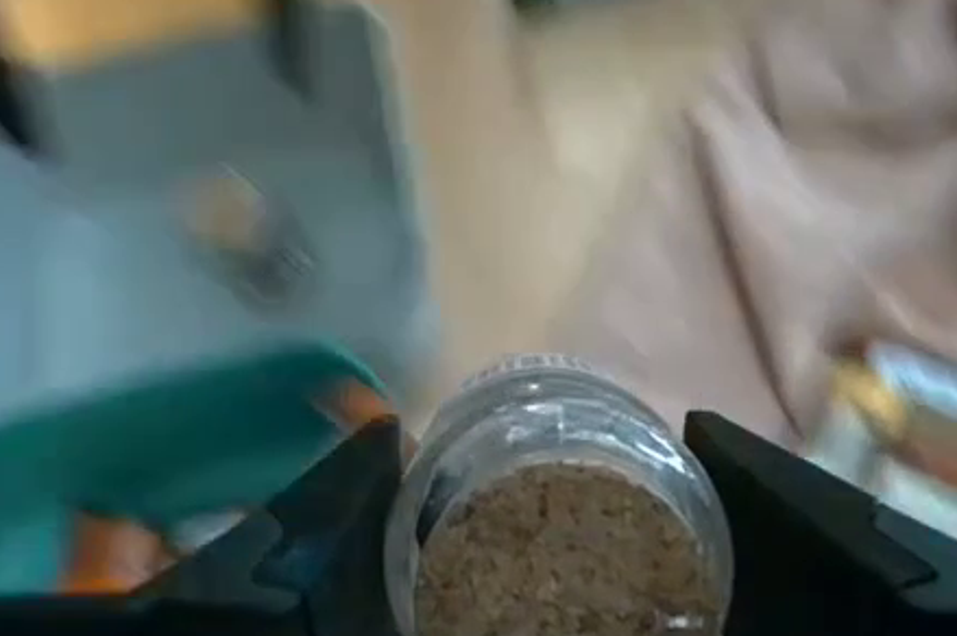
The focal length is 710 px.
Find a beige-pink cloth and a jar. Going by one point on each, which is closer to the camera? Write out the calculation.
Beige-pink cloth: pixel (870, 197), depth ≈ 27.5 cm
Jar: pixel (559, 543), depth ≈ 7.1 cm
Comparison: 7.1 < 27.5
Answer: jar
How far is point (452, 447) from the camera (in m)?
0.081
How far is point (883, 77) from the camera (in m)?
0.282
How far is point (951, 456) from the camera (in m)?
0.245
